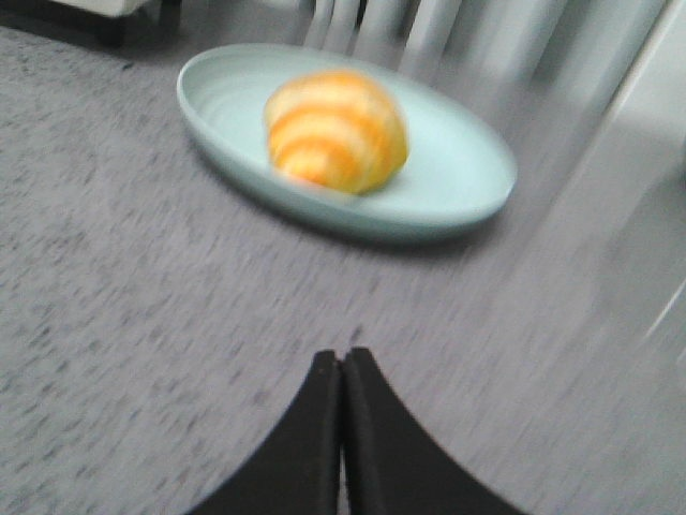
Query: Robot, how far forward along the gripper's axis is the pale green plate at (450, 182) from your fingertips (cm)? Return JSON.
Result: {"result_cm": 23.0}
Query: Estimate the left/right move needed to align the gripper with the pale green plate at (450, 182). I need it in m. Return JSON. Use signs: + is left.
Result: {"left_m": -0.069}
